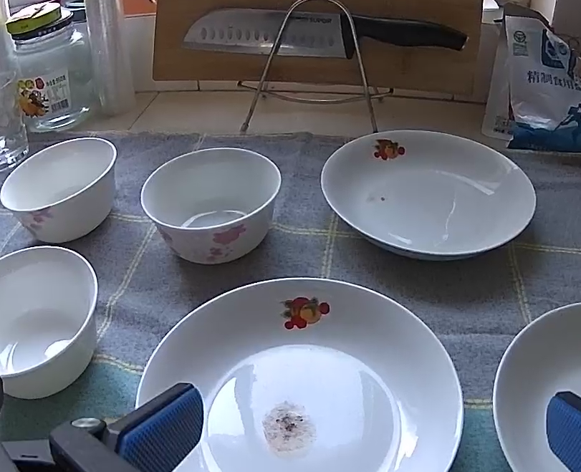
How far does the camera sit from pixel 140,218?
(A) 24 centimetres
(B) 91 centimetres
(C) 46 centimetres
C
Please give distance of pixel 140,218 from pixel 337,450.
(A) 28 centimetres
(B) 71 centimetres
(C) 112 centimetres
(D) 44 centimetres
A
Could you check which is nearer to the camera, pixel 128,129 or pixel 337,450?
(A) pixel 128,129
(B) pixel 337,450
B
